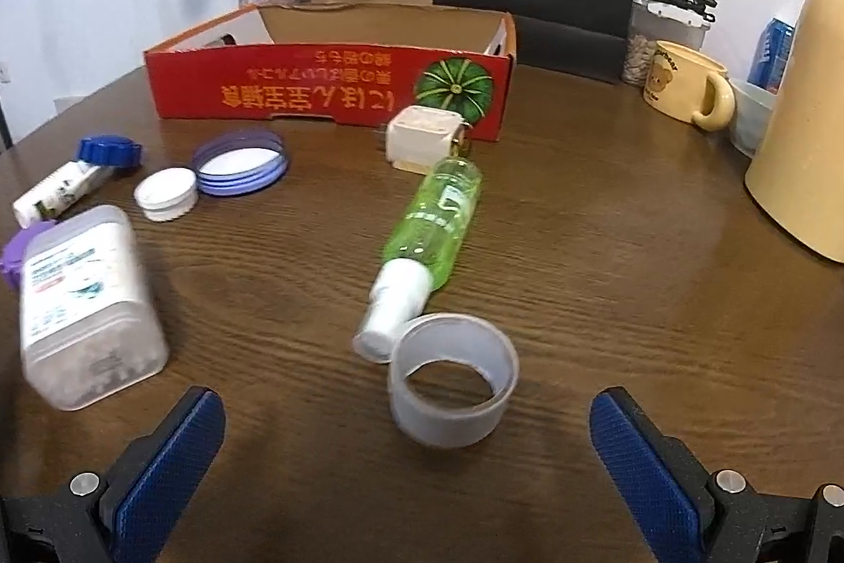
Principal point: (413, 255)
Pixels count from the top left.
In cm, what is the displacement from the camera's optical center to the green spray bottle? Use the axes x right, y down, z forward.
0.5, -0.4, 18.9

